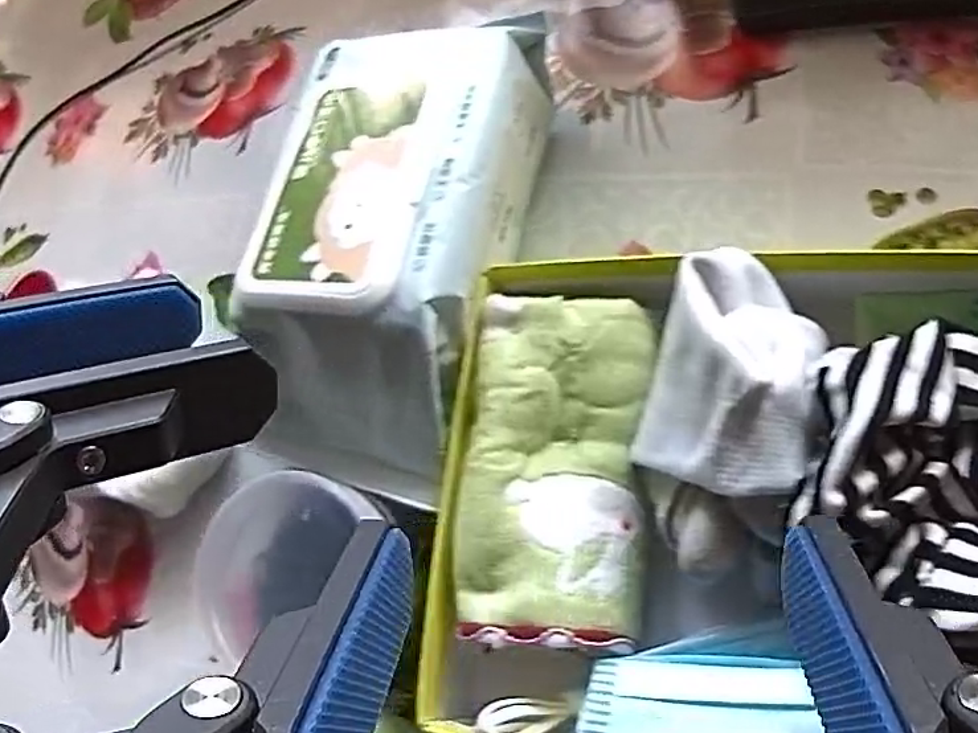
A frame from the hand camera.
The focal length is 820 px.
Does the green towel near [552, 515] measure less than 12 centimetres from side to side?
Yes.

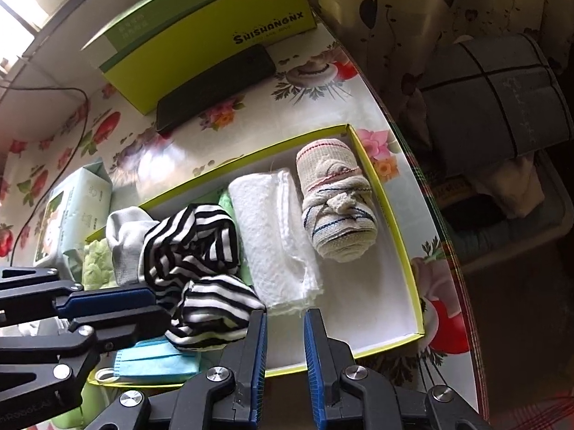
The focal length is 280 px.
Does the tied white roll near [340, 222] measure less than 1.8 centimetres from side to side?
No.

